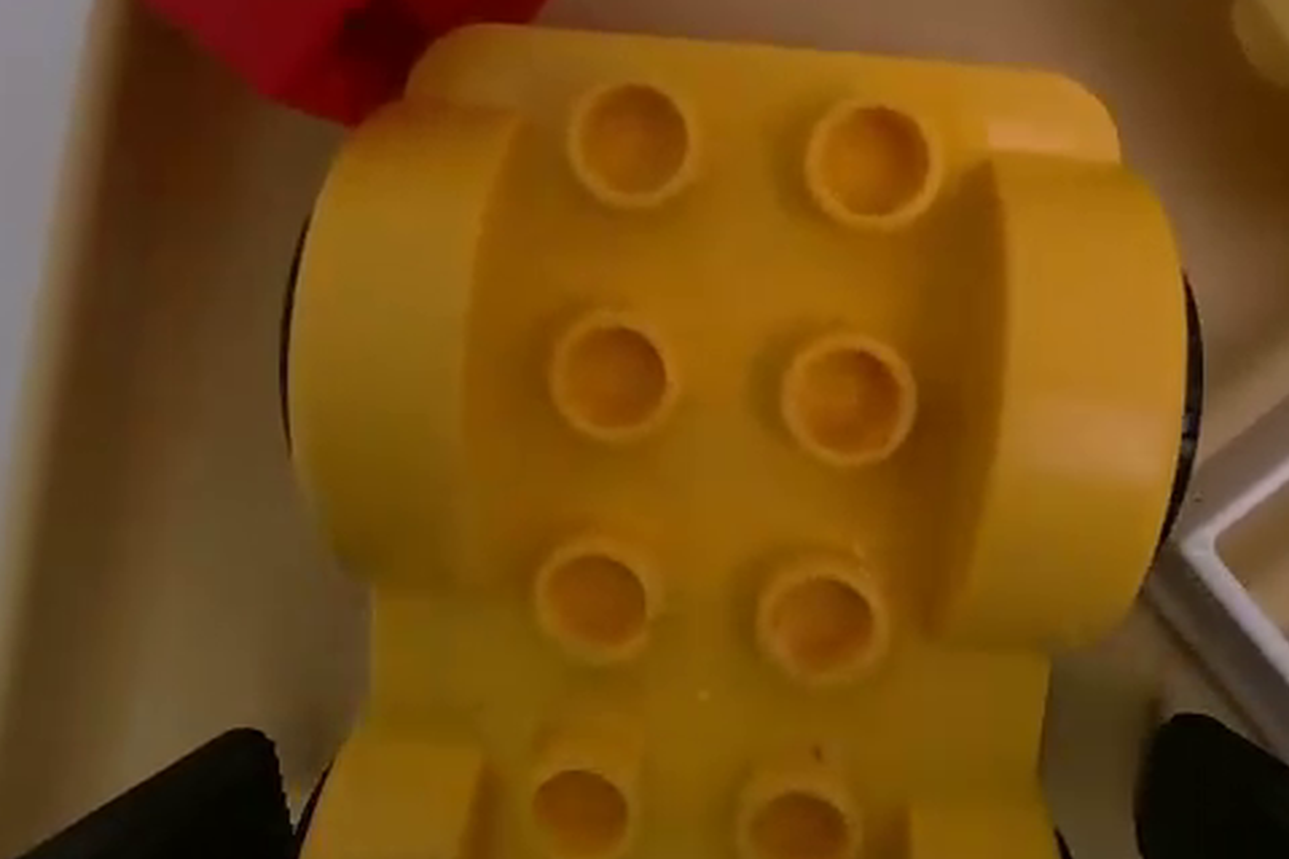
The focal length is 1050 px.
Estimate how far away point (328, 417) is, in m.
0.068
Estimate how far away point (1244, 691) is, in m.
0.094
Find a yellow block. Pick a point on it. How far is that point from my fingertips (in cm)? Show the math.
Where the fingertips would meet: at (716, 785), depth ≈ 9.5 cm
Yellow block: at (737, 379), depth ≈ 7.2 cm
Forward = object depth - fingertip depth = 7.2 - 9.5 = -2.3 cm
Right of the fingertips ≈ 0.1 cm
Down from the fingertips ≈ -3.6 cm
Straight-line distance = √(forward² + right² + down²) = √((-2.3)² + 0.1² + (-3.6)²) = 4.3 cm
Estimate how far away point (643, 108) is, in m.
0.070
